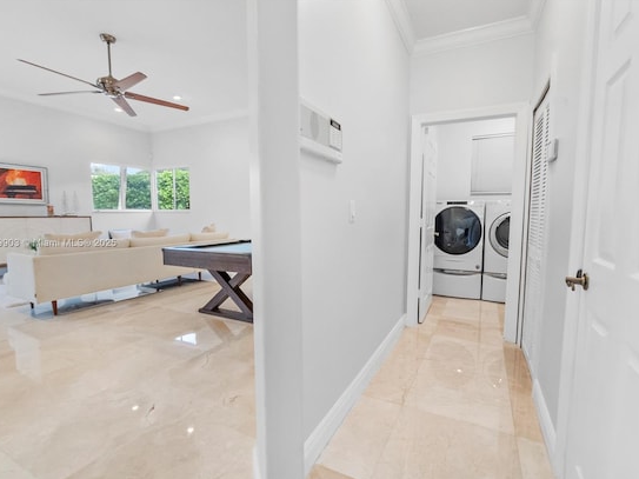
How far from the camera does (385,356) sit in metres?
2.38

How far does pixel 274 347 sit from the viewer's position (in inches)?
43.1

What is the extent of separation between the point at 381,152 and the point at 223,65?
309cm

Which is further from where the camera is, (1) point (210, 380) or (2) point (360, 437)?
(1) point (210, 380)

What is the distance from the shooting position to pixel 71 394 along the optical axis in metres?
2.01

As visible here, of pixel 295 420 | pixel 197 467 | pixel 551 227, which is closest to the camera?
pixel 295 420

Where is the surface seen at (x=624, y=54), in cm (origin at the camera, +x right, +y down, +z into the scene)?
(86, -52, 83)

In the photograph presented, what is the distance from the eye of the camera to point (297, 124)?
114 cm

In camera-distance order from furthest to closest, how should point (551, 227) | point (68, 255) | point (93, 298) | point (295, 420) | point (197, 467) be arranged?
1. point (93, 298)
2. point (68, 255)
3. point (551, 227)
4. point (197, 467)
5. point (295, 420)

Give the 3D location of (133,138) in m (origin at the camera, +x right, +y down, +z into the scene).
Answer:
(-3.97, -2.18, 7.11)

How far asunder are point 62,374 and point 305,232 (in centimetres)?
215

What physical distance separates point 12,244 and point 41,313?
8.89ft

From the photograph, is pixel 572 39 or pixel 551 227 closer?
pixel 572 39

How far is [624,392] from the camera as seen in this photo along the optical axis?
746 millimetres

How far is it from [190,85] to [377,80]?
3870mm

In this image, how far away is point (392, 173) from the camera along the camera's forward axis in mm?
2475

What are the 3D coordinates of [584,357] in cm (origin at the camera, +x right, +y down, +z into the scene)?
(96, 43, 106)

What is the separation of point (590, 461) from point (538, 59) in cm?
257

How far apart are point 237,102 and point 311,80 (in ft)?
15.8

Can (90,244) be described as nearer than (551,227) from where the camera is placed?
No

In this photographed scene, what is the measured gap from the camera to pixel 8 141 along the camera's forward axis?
551cm

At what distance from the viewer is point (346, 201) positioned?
5.44 ft

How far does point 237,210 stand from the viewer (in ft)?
20.7
